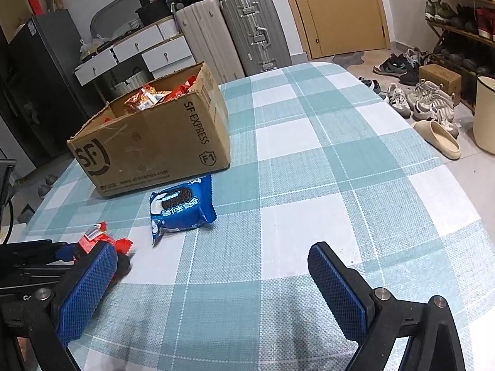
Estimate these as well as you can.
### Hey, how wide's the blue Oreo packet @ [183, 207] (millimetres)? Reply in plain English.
Edge to edge, the blue Oreo packet @ [183, 207] spans 60 millimetres.

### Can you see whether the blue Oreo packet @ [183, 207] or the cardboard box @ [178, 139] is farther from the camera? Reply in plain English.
Comparing how far the blue Oreo packet @ [183, 207] and the cardboard box @ [178, 139] are from the camera, the farther is the cardboard box.

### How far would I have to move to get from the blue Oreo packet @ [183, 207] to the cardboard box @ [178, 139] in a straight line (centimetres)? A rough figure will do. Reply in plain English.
From the blue Oreo packet @ [183, 207] to the cardboard box @ [178, 139] it is 8 centimetres.

